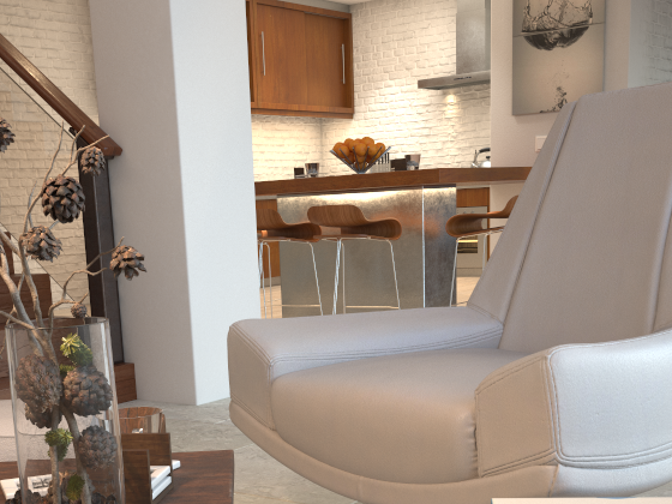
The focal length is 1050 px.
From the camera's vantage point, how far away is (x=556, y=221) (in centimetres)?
260

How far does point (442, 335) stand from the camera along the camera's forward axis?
8.47 feet

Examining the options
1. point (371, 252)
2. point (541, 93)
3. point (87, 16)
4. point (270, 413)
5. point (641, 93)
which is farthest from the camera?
point (87, 16)

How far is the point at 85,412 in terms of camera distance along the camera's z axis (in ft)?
3.69

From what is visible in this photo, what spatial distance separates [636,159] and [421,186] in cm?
352

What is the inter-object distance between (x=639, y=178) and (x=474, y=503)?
0.97m

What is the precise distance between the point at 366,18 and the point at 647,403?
34.1 ft

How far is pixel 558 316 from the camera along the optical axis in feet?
8.26

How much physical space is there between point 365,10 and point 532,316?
9.68 m

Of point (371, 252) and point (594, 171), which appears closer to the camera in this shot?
point (594, 171)

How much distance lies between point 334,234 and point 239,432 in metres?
2.80

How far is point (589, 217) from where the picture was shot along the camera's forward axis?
2.53m

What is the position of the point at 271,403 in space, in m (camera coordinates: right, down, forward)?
(-0.14, 0.33, 2.28)

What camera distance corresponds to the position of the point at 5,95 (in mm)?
4679

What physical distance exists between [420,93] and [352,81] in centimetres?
85

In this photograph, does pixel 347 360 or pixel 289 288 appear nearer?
pixel 347 360

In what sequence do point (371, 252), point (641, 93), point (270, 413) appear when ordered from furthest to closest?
1. point (371, 252)
2. point (641, 93)
3. point (270, 413)

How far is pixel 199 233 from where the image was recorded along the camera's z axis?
427 cm

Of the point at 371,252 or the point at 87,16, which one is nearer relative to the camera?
the point at 371,252

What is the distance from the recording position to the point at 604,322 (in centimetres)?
242

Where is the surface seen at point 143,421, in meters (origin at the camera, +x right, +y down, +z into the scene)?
(-0.29, 0.25, 1.54)

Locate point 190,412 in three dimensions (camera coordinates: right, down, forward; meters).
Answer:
(-0.58, 0.62, 4.10)

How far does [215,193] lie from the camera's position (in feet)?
14.3
